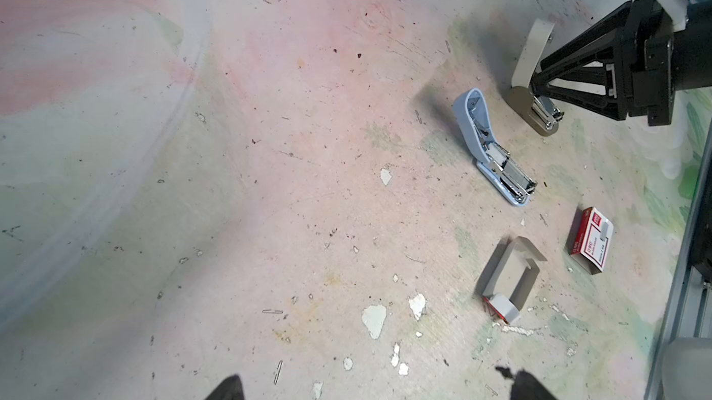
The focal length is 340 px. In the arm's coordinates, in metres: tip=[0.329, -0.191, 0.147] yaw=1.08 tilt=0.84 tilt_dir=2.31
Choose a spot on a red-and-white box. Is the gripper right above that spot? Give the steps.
Red-and-white box: pixel (593, 240)
Where the gripper would land: (294, 345)
Gap right in the picture: about 0.268 m
Gap up in the picture: about 0.075 m
Picture right, in the arm's axes = (cos(yaw), sin(yaw)) = (cos(1.08), sin(1.08)) = (0.471, 0.882)
Picture up, in the arm's axes = (-sin(yaw), cos(yaw)) = (-0.882, 0.471)
Move = gap right * picture right + gap up * picture up = 0.268 * (0.471, 0.882) + 0.075 * (-0.882, 0.471) = (0.060, 0.272) m
Target = tip + move = (0.329, -0.191) + (0.060, 0.272) = (0.389, 0.081) m
Distance to move = sqrt(0.060^2 + 0.272^2) = 0.279 m
Lined up (within 0.02 m)? 0.279 >= 0.02, so no
